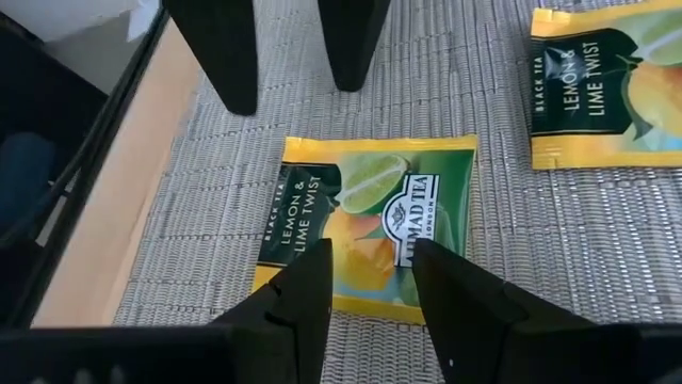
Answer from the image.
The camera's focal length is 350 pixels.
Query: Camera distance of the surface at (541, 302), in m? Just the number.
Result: 0.065
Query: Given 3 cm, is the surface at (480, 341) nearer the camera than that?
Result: No
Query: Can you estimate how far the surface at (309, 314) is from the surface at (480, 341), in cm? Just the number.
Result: 3.4
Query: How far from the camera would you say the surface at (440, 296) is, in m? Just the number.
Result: 0.084
